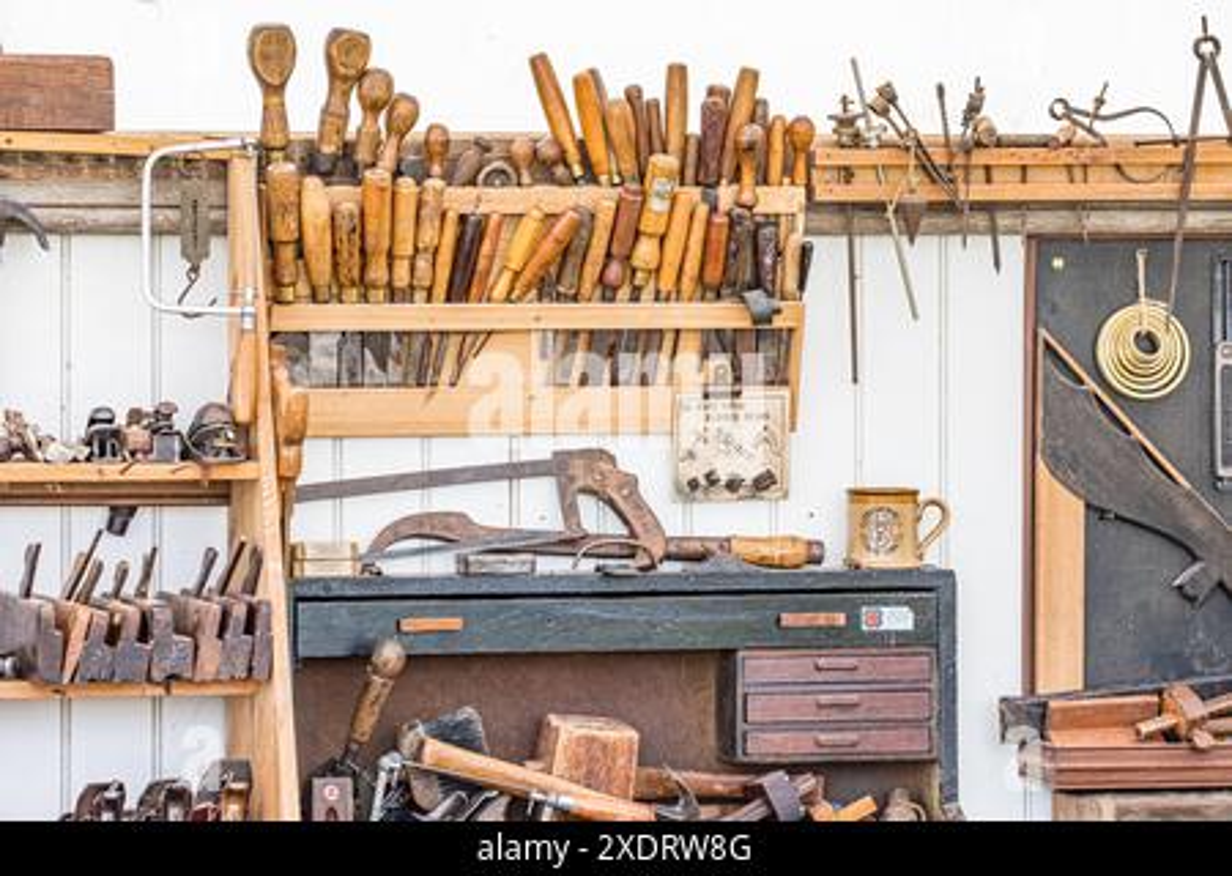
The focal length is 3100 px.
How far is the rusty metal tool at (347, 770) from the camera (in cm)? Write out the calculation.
Edges: (380, 640), (334, 820)
Physical size across the line of sight ≈ 39.1 cm
Apparent size = sqrt((380 - 334)^2 + (820 - 640)^2) = 186 px
Depth = focal length * physical size / apparent size = 3100 * 39.1 / 186 = 651.7 cm
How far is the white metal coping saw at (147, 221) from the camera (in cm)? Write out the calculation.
Edges: (194, 141), (198, 317)
Physical size across the line of sight ≈ 35.7 cm
Apparent size = sqrt((198 - 194)^2 + (317 - 141)^2) = 176 px
Depth = focal length * physical size / apparent size = 3100 * 35.7 / 176 = 628.8 cm
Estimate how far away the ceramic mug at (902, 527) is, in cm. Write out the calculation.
Edges: (846, 522), (950, 522)
Physical size across the line of sight ≈ 22.8 cm
Apparent size = 950 - 846 = 104 px
Depth = focal length * physical size / apparent size = 3100 * 22.8 / 104 = 679.6 cm
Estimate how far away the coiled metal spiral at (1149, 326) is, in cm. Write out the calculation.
Edges: (1142, 248), (1142, 401)
Physical size across the line of sight ≈ 34.2 cm
Apparent size = 401 - 248 = 153 px
Depth = focal length * physical size / apparent size = 3100 * 34.2 / 153 = 692.9 cm
